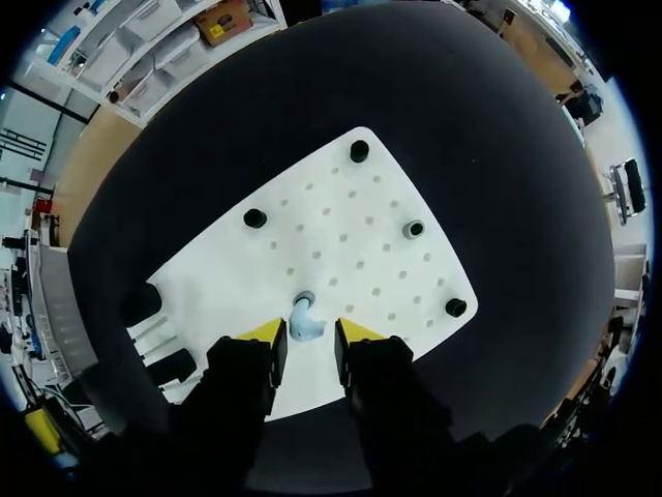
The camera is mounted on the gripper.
Input: Could you check if pixel (181, 184) is closer to the camera than 23 centimeters? (yes/no)
Output: Yes
Input: Tell me how far into the scene pixel (173, 253) sits, measured from the camera. Give it in cm.
Output: 15.8 centimeters
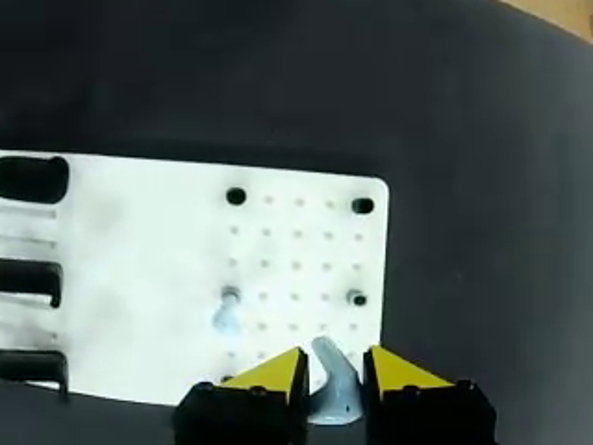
Input: Could you check if pixel (340, 128) is closer to the camera than 50 centimeters? (yes/no)
Output: Yes
Input: Tell me how far into the scene pixel (466, 49) sits, measured from the camera. Give it in cm.
Output: 27.7 centimeters
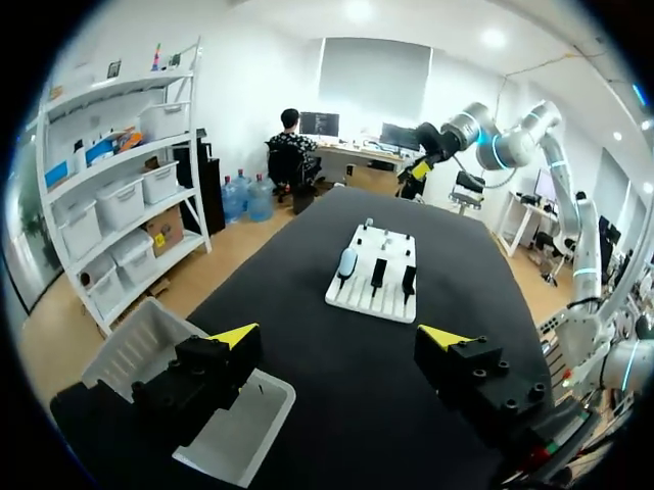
Input: Could you check if pixel (477, 131) is closer to the camera than 20 centimeters? (yes/no)
Output: No
Input: Tell me how far into the scene pixel (363, 425) sits, measured from the camera. Give it in cm.
Output: 18.8 centimeters
